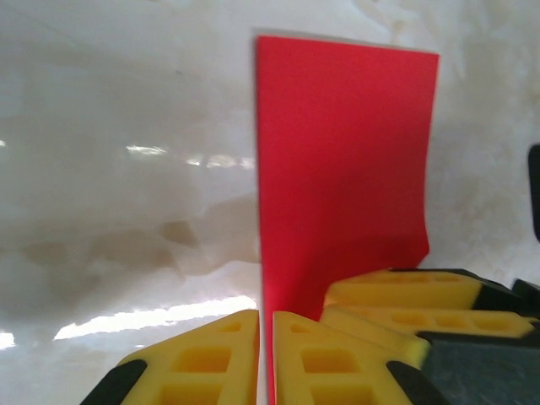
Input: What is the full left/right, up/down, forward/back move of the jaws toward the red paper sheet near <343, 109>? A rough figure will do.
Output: 30 mm to the right, then 48 mm up, then 66 mm forward
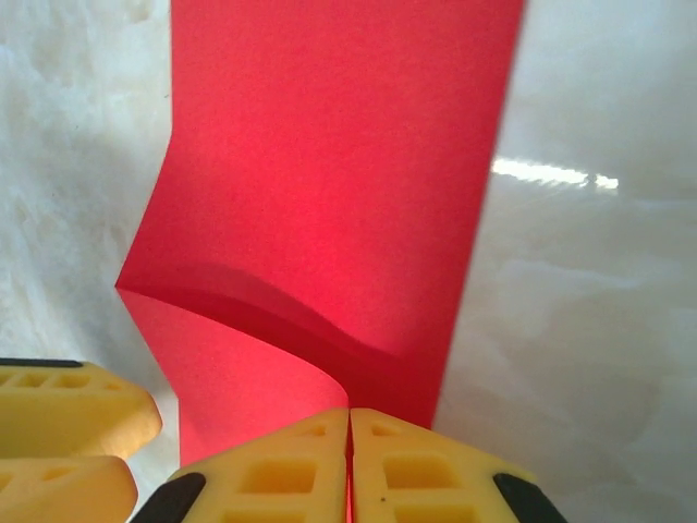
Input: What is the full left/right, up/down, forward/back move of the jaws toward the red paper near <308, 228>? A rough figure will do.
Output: 10 mm to the left, then 36 mm up, then 28 mm forward
